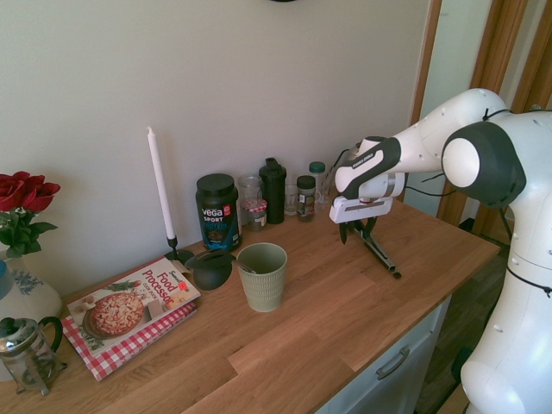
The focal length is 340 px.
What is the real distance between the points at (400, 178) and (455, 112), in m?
0.31
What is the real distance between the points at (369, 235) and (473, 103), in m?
0.62
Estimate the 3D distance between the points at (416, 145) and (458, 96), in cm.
11.1
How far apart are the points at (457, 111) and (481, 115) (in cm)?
3.4
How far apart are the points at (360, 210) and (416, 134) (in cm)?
39.7
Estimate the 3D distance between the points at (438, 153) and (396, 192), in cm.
26.1
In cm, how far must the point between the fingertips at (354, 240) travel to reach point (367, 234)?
4.8
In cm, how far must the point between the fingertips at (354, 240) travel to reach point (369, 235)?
5.2
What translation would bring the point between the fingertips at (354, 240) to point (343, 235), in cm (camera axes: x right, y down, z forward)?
-4.3, -2.1, -4.7
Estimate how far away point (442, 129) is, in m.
0.56
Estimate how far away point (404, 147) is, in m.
0.66
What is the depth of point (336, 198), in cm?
96.8
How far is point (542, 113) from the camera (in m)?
0.47
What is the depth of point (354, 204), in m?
0.98
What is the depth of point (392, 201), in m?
1.02
